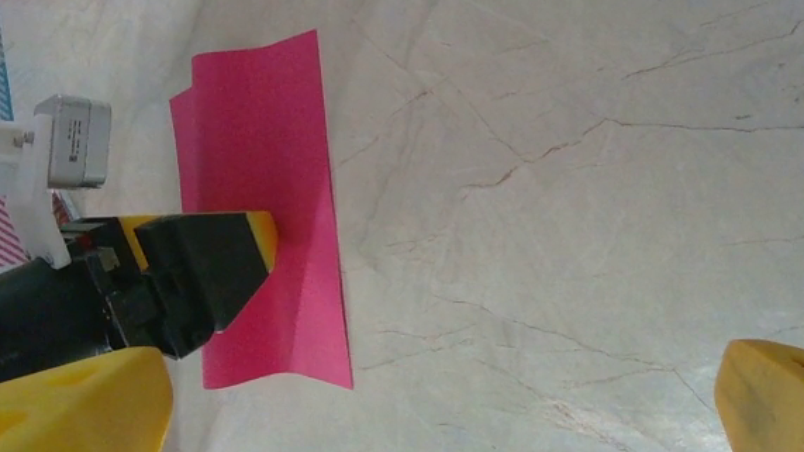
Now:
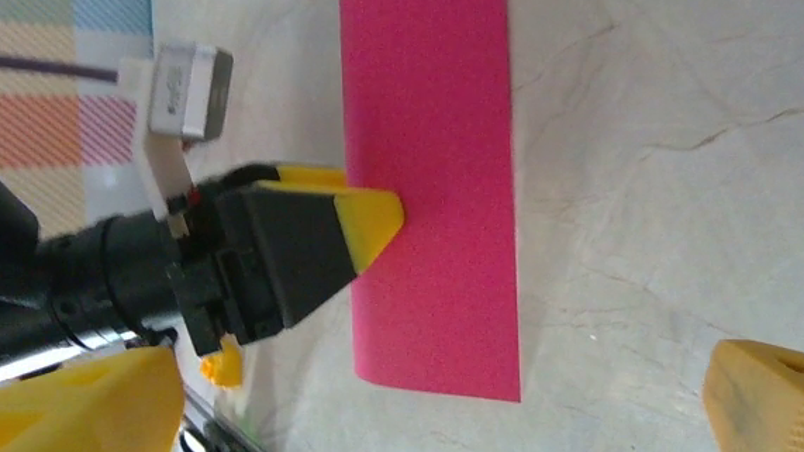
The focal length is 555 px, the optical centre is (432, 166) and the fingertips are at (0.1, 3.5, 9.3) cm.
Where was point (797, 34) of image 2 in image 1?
[550, 88]
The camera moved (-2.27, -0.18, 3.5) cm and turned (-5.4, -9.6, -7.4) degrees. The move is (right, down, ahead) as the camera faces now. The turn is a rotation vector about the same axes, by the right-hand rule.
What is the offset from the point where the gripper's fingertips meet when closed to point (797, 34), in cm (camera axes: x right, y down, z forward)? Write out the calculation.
Match in image 1: (550, 88)
Lens distortion: small
Without the rotation = (550, 88) rotated by (5.4, 9.6, 7.4) degrees = (668, 51)
Disparity in x = 668 - 797 = -129 px
Pixels from centre = 668 - 432 = 236 px
Depth = (focal length * move right - pixels from centre * move ahead) / disparity = (555 * (-2.27) - 236 * 3.5) / (-129) = (-1259.85 - 826) / (-129) = -2085.85 / (-129) = 16.2 cm
Right of the camera: about 10.8 cm
Down from the camera: about -3.9 cm
From the fingertips = (right, down, depth) - fingertips = (10.8, -3.9, 16.2) - (0.1, 3.5, 9.3) = (10.7, -7.4, 6.9) cm
Is that point where the fingertips would close? no
